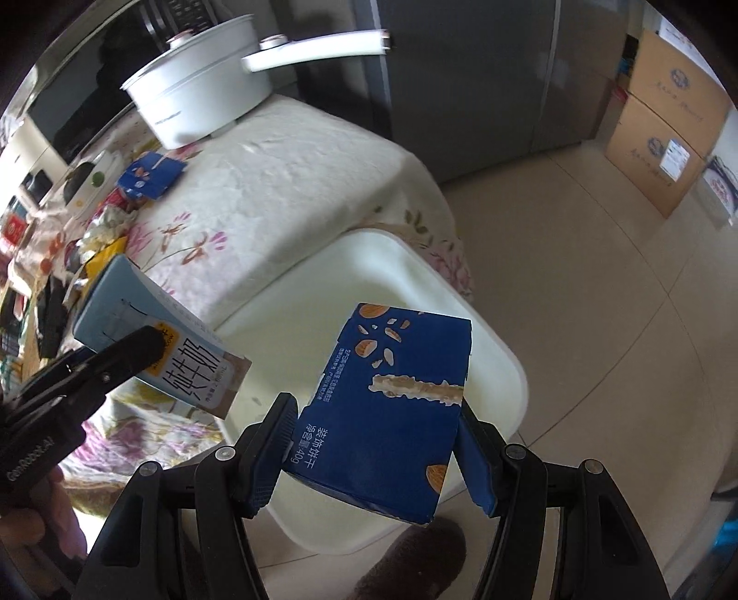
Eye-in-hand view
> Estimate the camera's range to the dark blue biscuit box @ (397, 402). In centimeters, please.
10.2 cm.
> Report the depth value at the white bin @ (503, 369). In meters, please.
0.200 m.
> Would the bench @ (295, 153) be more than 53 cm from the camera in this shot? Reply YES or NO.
NO.
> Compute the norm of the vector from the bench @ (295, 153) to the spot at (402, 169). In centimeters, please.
11.8 cm.
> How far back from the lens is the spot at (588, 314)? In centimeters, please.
44.4 cm.
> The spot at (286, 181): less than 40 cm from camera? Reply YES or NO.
YES.
